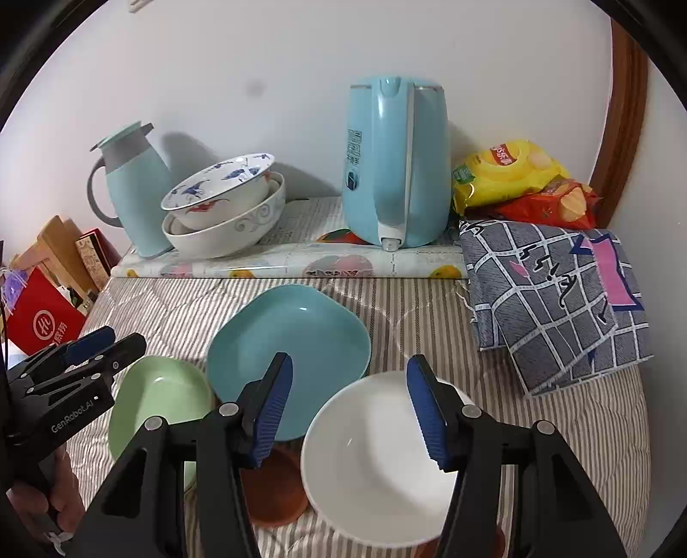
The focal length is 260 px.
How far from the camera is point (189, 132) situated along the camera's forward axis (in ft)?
1.14

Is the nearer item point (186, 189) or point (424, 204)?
point (424, 204)

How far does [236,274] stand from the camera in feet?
1.04

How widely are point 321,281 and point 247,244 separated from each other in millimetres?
112

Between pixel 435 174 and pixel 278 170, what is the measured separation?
11.01 inches

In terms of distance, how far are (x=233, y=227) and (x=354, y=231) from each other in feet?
0.51

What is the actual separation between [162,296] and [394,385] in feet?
1.16

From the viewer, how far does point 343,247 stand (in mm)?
316

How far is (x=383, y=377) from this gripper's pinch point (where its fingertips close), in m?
0.05

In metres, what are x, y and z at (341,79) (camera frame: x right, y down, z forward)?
(-0.012, -0.310, 0.293)

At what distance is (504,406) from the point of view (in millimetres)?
200

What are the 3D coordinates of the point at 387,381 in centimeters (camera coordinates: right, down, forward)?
(2.7, 6.1, 17.4)

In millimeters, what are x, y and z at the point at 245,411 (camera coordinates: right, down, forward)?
(-33, 38, 74)

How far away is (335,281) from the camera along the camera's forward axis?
312 mm

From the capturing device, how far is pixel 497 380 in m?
0.22

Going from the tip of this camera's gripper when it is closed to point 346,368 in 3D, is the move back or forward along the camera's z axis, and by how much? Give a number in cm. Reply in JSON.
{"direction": "forward", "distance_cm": 10.3}

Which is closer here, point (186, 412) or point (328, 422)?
point (328, 422)

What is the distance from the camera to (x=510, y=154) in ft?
0.94

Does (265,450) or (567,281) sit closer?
(265,450)

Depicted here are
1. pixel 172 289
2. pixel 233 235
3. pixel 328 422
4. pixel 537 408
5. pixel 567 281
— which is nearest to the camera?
pixel 328 422

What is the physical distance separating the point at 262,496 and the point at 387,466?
10.7 cm

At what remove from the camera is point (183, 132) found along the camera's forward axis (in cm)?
34.6

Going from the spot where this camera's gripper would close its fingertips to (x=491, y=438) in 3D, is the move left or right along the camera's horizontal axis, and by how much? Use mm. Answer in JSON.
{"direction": "right", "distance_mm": 40}

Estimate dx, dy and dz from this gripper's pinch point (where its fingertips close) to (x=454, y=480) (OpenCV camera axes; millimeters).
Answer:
(72, 95, 10)

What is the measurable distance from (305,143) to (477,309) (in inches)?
13.93

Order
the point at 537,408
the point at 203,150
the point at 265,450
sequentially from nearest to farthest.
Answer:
1. the point at 265,450
2. the point at 537,408
3. the point at 203,150

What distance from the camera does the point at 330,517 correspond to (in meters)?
0.12
